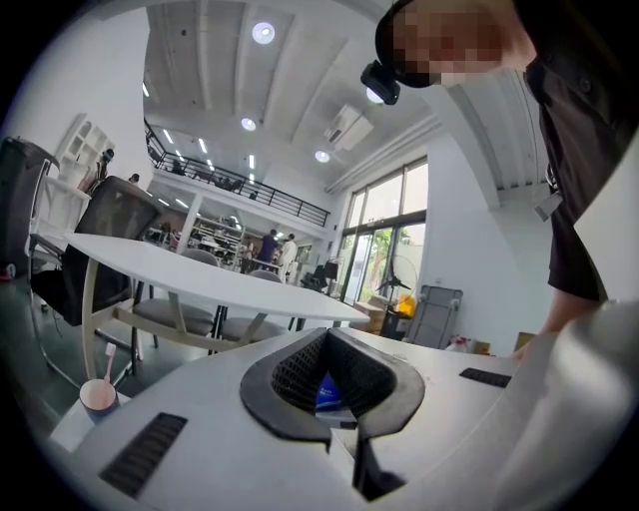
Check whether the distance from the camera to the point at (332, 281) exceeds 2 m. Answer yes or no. Yes
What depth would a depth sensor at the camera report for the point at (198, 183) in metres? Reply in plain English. That's 4.26 m.
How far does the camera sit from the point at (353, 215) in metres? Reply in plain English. About 5.32 m.
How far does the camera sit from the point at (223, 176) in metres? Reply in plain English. 4.96 m or so.
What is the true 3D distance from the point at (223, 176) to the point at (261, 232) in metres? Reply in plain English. My estimate is 2.78 m.
